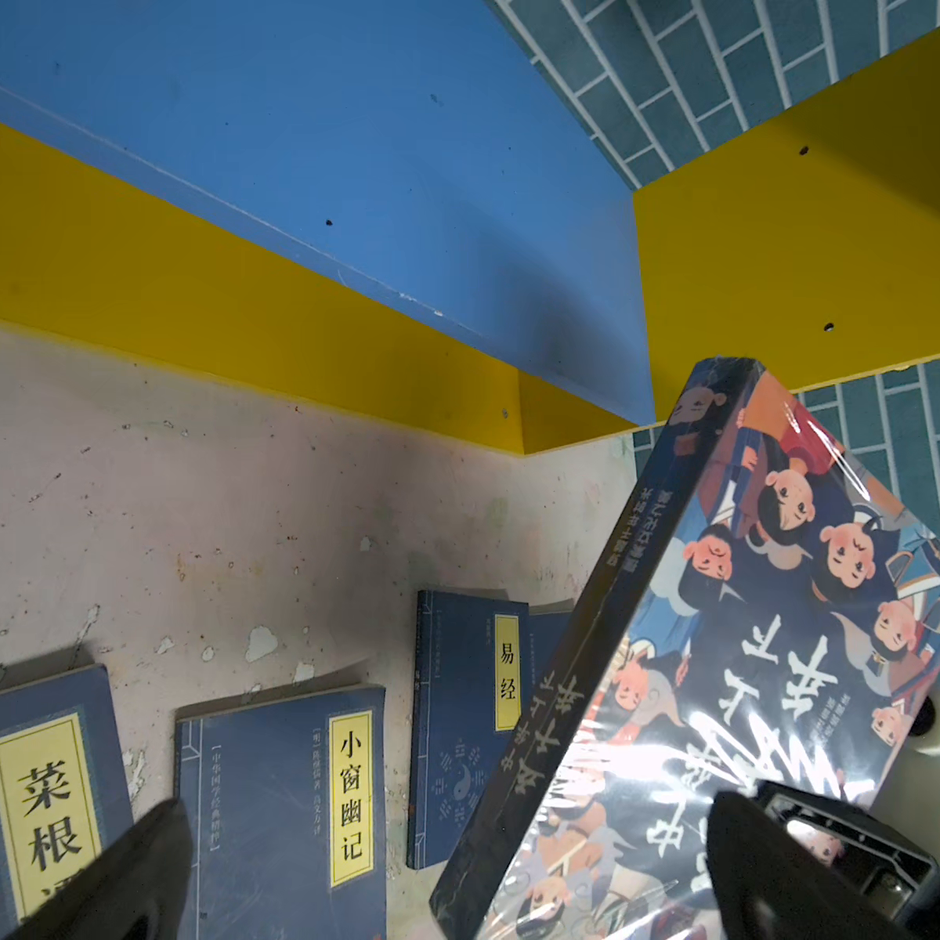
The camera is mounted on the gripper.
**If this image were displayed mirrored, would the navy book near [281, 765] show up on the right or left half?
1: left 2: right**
2

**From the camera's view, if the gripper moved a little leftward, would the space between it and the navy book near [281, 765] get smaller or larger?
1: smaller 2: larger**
1

